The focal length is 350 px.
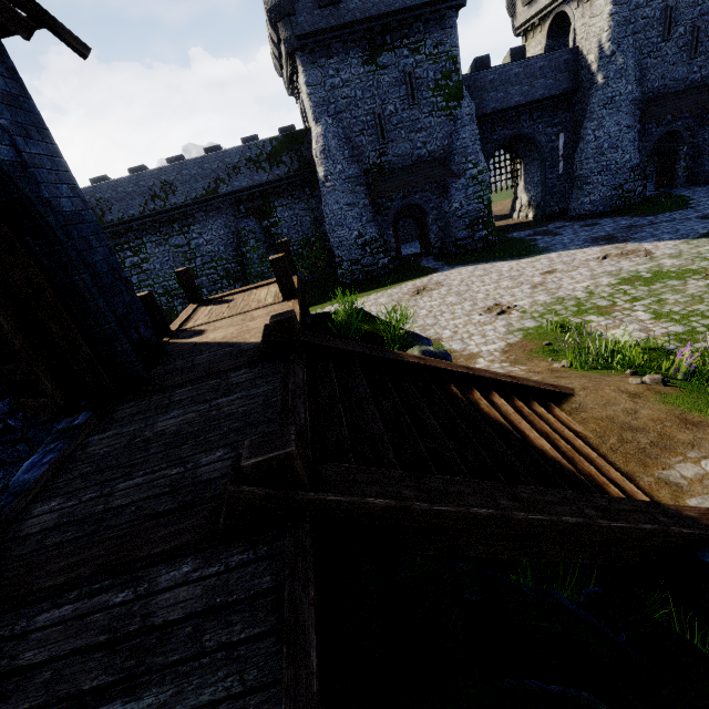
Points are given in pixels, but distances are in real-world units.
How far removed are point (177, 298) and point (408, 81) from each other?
22216mm

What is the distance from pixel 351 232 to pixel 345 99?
7.78m

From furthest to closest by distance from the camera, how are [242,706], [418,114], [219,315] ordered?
1. [418,114]
2. [219,315]
3. [242,706]

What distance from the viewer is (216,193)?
25.1 metres

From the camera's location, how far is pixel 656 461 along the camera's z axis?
181 inches

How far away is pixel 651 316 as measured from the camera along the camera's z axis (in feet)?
37.0

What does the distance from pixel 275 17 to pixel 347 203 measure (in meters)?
10.3

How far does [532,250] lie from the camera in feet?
71.5

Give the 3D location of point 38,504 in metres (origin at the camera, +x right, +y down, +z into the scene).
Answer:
(-3.08, 1.46, 3.45)

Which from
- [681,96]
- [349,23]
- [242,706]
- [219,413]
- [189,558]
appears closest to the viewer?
[242,706]

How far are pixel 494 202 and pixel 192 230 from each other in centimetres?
3866

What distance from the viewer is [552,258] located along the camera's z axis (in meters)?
18.6

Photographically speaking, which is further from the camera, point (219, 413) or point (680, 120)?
point (680, 120)

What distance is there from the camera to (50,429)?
18.9ft

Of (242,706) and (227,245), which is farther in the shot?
(227,245)

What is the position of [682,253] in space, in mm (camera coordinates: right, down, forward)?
(13978, -4314, 15086)

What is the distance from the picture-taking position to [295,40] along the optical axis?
1997 cm

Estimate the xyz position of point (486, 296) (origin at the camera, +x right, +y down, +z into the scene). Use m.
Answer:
(6.03, -2.65, 16.14)

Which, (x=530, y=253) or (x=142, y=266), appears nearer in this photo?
(x=530, y=253)

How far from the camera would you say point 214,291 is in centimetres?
2831

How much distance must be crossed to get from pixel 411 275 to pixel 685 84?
77.2 feet

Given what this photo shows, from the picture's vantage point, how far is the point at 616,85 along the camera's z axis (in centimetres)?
2362

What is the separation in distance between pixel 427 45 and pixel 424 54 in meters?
0.45
